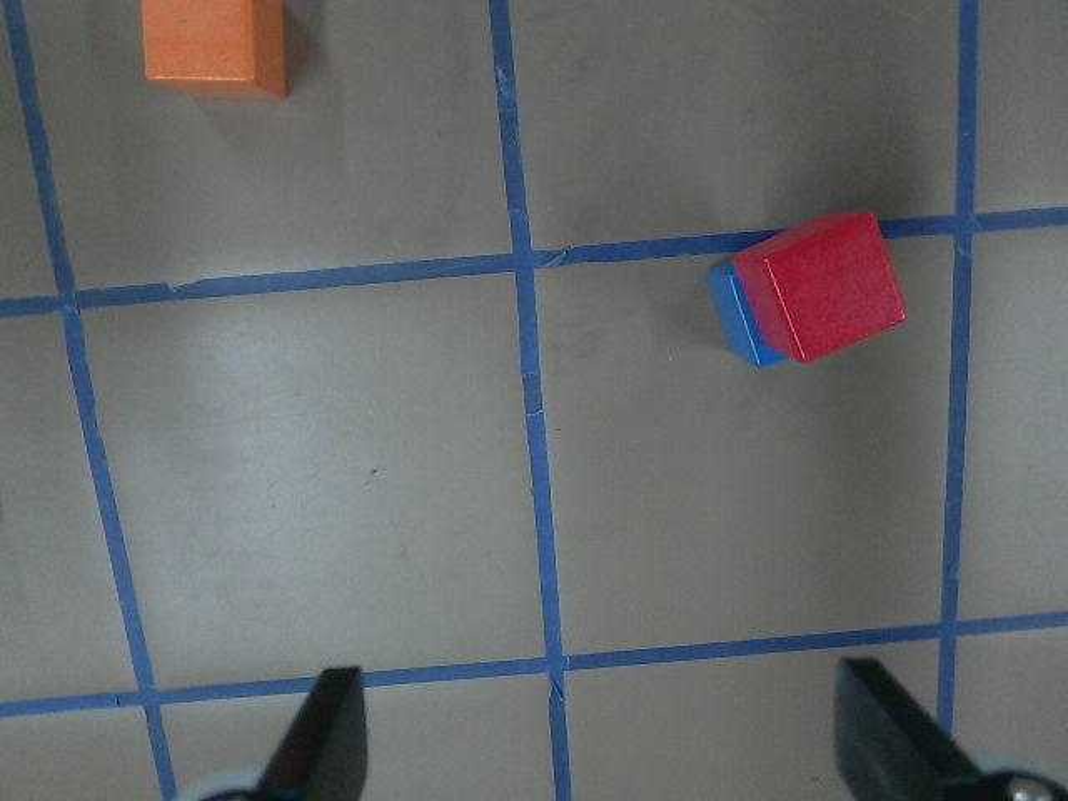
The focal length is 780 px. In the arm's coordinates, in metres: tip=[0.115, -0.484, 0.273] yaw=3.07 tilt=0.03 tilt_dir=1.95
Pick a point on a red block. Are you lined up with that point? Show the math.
Red block: pixel (821, 284)
Spot straight below the gripper: (552, 433)
Gap right in the picture ≈ 0.112 m
Gap up in the picture ≈ 0.080 m
Picture right, in the arm's axes = (cos(yaw), sin(yaw)) = (cos(3.07), sin(3.07)) = (-0.997, 0.072)
Picture up, in the arm's axes = (-sin(yaw), cos(yaw)) = (-0.072, -0.997)
Move = gap right × picture right + gap up × picture up = 0.112 × (-0.997, 0.072) + 0.080 × (-0.072, -0.997) = (-0.117, -0.072) m
Target = tip + move = (0.115, -0.484) + (-0.117, -0.072) = (-0.002, -0.556) m
Length of the move = √((-0.117)² + (-0.072)²) = 0.137 m
Lined up (within 0.02 m)? 0.137 ≥ 0.02, so no
